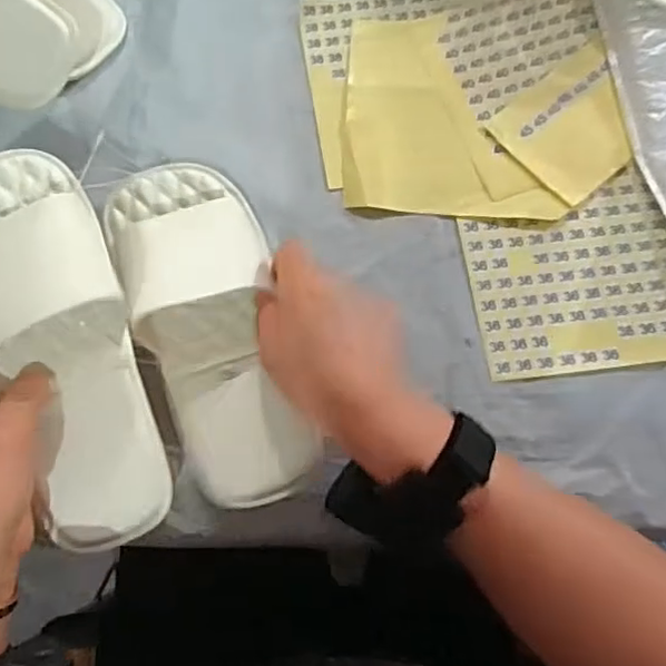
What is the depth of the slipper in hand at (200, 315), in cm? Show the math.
Edge pixels: (165, 166), (260, 507)
Real size ≈ 22.6 cm
Size in pixels = sqrt((260 - 165)^2 + (507 - 166)^2) = 354 px
Focal length ≈ 680 px
Depth = focal length * real size / size in pixels = 680 * 22.6 / 354 = 43.4 cm
